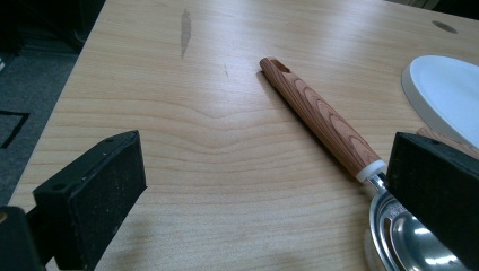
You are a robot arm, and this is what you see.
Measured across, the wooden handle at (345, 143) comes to 19 millimeters.
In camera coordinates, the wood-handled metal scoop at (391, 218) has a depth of 124 millimeters.
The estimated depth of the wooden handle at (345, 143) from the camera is 146 millimeters.
